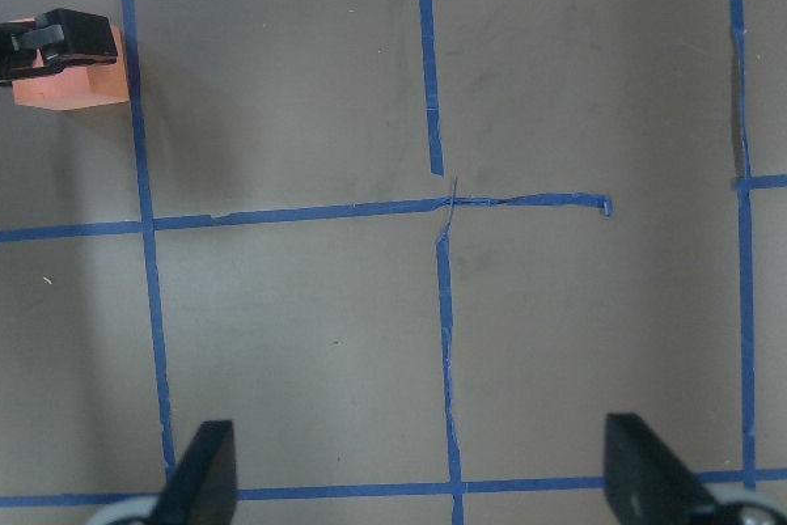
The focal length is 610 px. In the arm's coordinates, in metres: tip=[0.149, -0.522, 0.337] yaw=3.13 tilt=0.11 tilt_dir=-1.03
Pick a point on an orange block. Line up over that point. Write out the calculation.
Orange block: at (98, 85)
Spot straight below the gripper: (415, 280)
Gap right in the image: about -0.234 m
Gap up in the image: about 0.158 m
Image right, in the arm's axes = (cos(yaw), sin(yaw)) = (cos(3.13), sin(3.13)) = (-1.000, 0.012)
Image up, in the arm's axes = (-sin(yaw), cos(yaw)) = (-0.012, -1.000)
Move = gap right * image right + gap up * image up = -0.234 * (-1.000, 0.012) + 0.158 * (-0.012, -1.000) = (0.232, -0.161) m
Target = tip + move = (0.149, -0.522) + (0.232, -0.161) = (0.381, -0.683) m
Length of the move = sqrt(0.232^2 + (-0.161)^2) = 0.282 m
Lined up before the move (within 0.02 m)? 0.282 >= 0.02, so no
